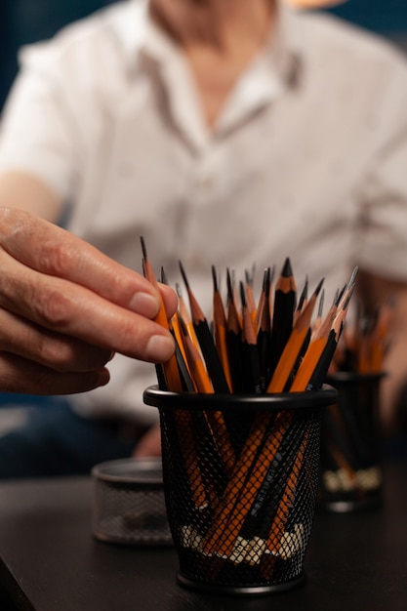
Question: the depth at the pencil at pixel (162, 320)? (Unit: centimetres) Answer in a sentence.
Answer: Seen from the camera, the pencil at pixel (162, 320) lies at a depth of 60.7 cm.

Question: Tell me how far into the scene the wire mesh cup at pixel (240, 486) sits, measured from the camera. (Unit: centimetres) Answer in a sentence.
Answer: In camera coordinates, the wire mesh cup at pixel (240, 486) has a depth of 58.9 cm.

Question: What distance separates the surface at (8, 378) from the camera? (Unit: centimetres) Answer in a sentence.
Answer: From where the picture was taken, the surface at (8, 378) is about 66.6 cm away.

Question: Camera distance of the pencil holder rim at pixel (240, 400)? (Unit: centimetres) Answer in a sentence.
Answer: The depth of the pencil holder rim at pixel (240, 400) is 58.1 cm.

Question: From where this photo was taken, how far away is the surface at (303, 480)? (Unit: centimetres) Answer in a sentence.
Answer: The camera is separated from the surface at (303, 480) by 60.7 cm.

